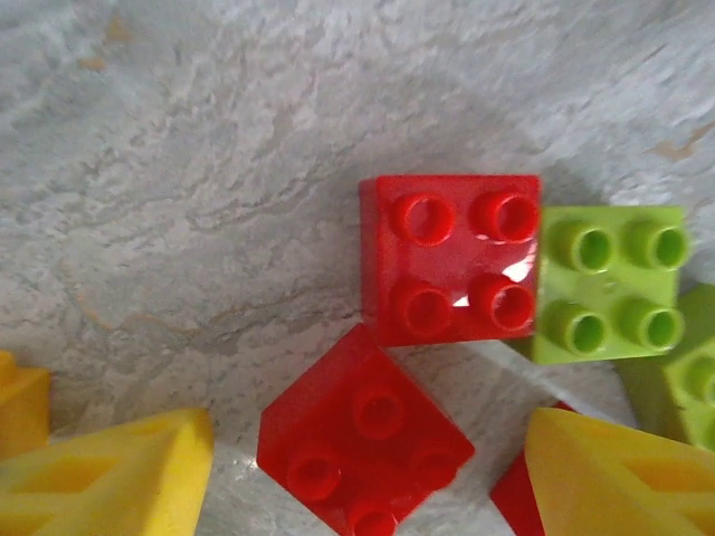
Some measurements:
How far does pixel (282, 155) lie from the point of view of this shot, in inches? about 3.6 in
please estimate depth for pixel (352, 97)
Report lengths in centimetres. about 9.2 cm
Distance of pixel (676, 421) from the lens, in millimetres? about 99 mm
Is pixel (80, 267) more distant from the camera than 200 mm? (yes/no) no
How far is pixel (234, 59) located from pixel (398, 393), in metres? about 0.073 m
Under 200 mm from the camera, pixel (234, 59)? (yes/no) yes
